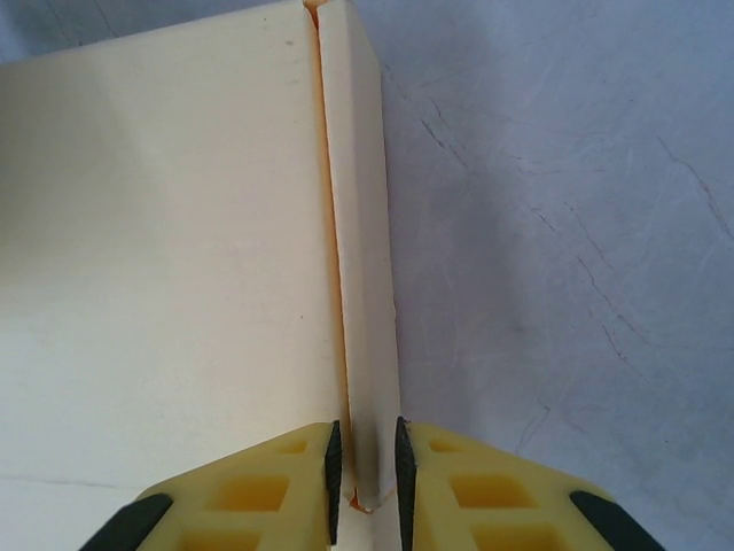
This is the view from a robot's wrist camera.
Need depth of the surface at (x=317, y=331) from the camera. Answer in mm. around 89 mm
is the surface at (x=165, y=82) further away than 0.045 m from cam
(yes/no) yes
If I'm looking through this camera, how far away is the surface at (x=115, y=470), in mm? around 110 mm
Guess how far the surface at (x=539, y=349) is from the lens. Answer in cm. around 12.2 cm
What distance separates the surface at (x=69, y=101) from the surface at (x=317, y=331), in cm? around 7.2 cm
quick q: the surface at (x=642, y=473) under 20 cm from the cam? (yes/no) yes
